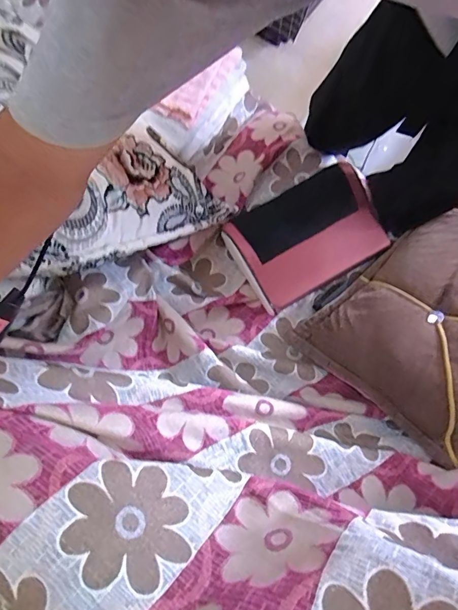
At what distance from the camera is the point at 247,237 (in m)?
0.817

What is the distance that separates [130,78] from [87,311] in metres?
0.477

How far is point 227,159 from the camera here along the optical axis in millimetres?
946

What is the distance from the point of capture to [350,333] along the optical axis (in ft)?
2.443

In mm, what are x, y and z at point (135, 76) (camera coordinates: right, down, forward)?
(-61, -151, 263)

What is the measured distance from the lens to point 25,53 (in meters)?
0.773

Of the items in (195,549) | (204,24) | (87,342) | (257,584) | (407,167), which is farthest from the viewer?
(407,167)

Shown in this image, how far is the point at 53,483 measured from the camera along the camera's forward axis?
465 mm

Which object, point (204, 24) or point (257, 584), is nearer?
point (204, 24)

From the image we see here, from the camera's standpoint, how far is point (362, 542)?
0.425 meters

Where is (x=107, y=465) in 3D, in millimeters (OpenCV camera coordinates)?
(-149, 197, 492)

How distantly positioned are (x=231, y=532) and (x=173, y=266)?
20.07 inches

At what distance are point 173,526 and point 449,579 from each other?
29.8 cm

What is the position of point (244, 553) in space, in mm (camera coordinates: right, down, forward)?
(19, 298, 479)

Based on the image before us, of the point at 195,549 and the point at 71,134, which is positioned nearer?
the point at 71,134

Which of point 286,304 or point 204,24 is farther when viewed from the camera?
point 286,304

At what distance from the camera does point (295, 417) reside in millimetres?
740

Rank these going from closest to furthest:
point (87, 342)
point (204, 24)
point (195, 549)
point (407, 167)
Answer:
point (204, 24)
point (195, 549)
point (87, 342)
point (407, 167)

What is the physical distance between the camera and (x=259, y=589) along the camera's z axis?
0.411 meters

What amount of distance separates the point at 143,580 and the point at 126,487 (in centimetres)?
9.8

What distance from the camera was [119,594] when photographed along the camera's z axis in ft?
1.397

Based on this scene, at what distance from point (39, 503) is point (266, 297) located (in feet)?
1.725

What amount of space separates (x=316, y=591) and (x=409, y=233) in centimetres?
67.3
